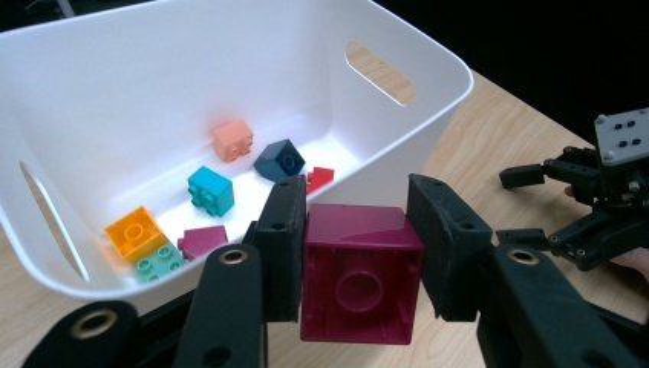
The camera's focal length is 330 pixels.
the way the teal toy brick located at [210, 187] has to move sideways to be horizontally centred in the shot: right.
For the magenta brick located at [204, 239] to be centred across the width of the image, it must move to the right.
